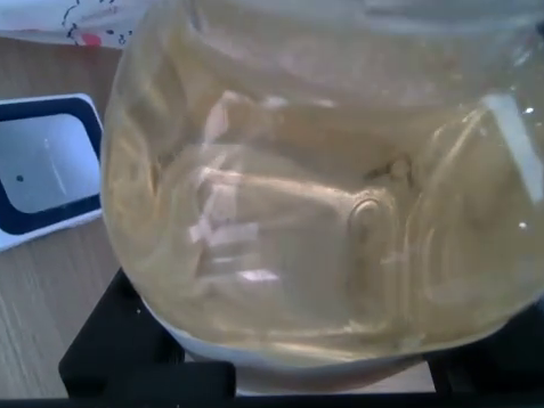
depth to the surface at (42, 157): 25.5 cm
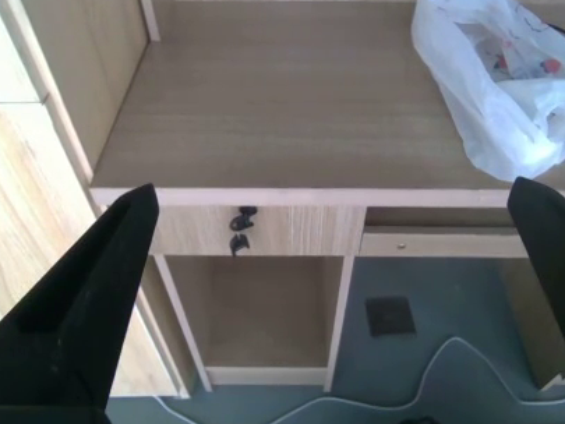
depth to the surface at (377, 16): 78.0 cm
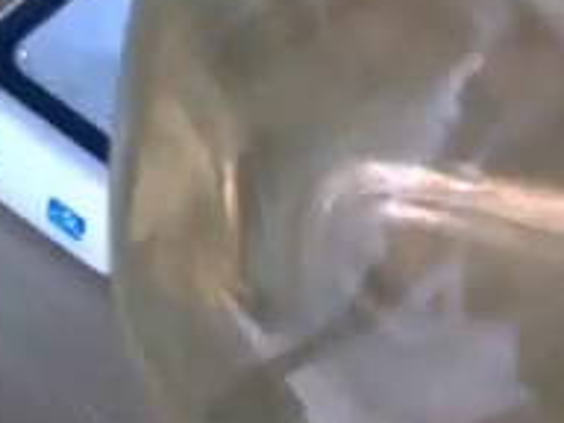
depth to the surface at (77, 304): 43.5 cm
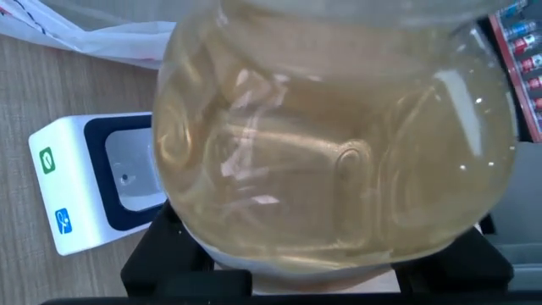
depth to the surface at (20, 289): 18.9 cm
